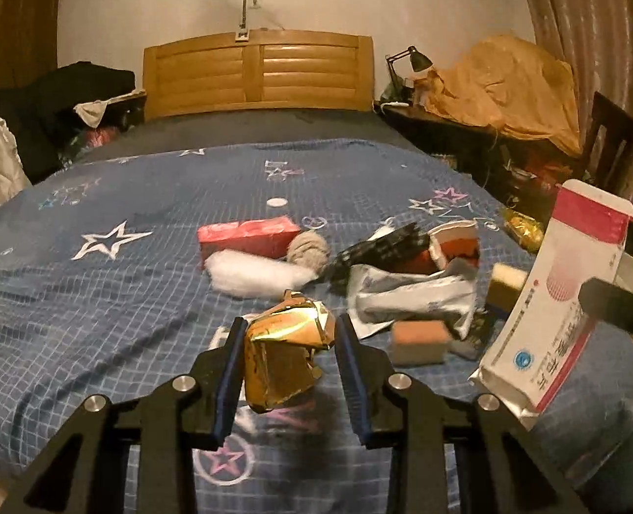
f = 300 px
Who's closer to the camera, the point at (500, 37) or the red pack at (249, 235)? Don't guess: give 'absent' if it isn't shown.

red pack at (249, 235)

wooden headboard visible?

yes

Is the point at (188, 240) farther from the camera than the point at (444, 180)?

no

